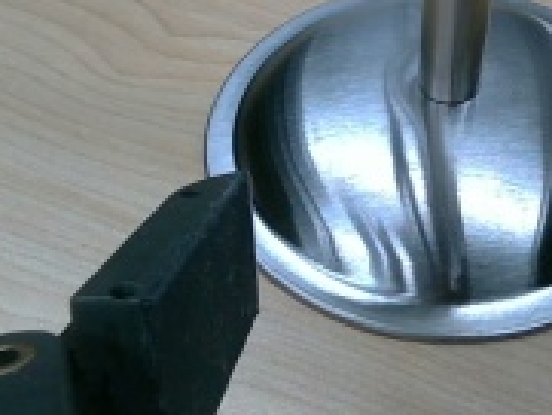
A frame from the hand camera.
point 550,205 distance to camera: 173 mm
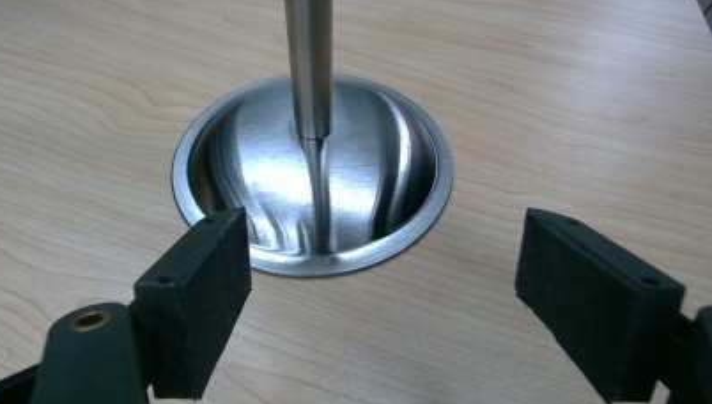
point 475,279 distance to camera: 167 mm
